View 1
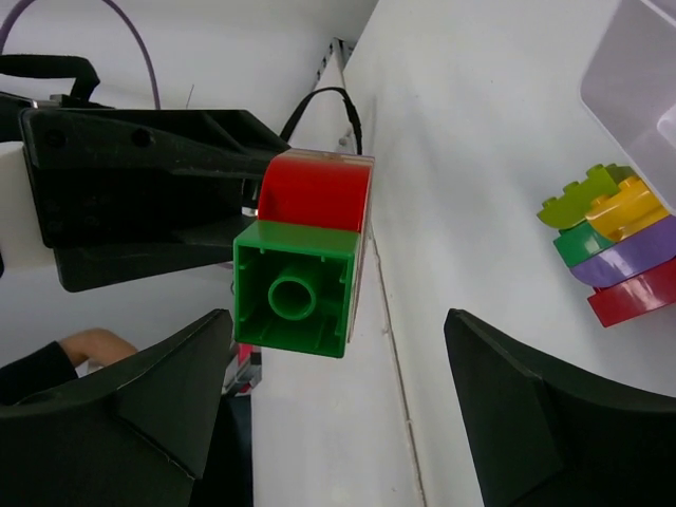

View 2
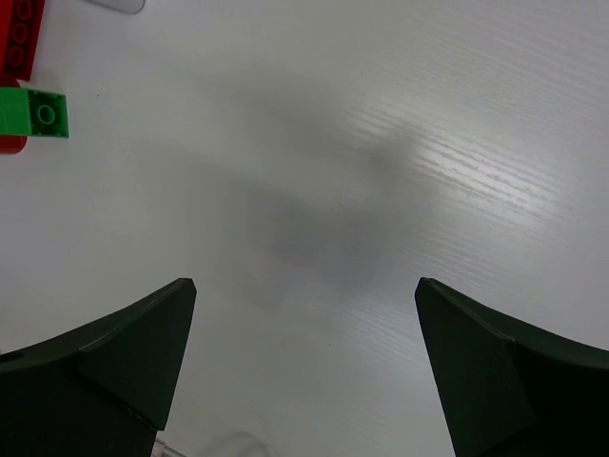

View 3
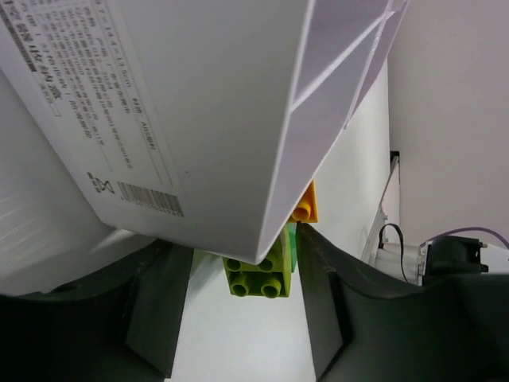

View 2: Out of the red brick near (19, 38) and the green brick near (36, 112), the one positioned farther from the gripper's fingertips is the red brick.
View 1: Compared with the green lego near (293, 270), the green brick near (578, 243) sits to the right in the photo.
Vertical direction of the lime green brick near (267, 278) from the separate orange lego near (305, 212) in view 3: down
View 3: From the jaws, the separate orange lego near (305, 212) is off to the right as seen in the photo.
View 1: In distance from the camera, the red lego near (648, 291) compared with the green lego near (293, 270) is farther.
